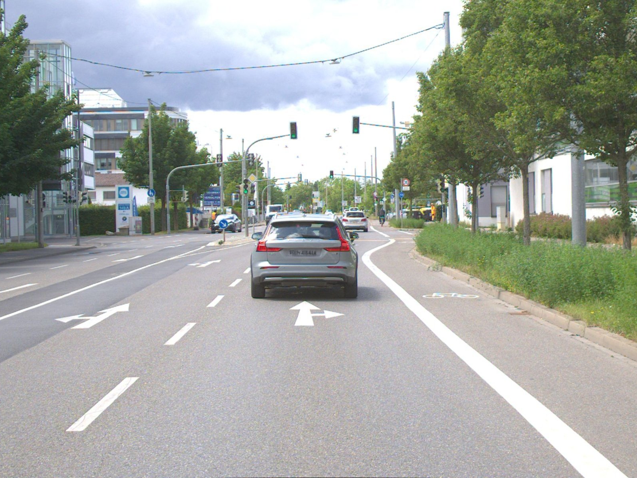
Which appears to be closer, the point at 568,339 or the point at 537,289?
the point at 568,339

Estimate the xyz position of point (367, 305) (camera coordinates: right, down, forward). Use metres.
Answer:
(0.74, 1.01, 20.86)

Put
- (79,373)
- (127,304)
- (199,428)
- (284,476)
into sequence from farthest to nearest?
1. (127,304)
2. (79,373)
3. (199,428)
4. (284,476)

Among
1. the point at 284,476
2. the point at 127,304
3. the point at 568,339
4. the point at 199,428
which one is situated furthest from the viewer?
the point at 127,304

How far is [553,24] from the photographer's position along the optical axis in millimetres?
22457

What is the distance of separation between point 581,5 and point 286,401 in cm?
1324

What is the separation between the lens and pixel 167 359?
44.5ft

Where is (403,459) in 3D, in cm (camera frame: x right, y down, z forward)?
(52, 133, 829)

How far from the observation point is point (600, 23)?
22.3 m

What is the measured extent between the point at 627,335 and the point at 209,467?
7755mm

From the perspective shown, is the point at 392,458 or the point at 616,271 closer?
the point at 392,458

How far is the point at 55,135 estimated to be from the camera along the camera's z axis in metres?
63.2

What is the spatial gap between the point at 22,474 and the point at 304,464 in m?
1.64

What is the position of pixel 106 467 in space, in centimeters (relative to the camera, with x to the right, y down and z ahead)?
(-125, 134, 806)

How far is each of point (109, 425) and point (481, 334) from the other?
7.43 meters

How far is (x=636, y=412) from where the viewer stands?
10.2 m

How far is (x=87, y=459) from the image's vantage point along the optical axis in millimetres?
8269

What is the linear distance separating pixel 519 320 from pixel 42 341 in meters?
6.39

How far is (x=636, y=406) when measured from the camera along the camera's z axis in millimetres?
10333

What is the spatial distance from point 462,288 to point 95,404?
14716 millimetres

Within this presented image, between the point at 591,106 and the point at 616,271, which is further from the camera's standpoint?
the point at 591,106

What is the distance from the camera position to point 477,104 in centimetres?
3315

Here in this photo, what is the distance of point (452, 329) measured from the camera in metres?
16.7
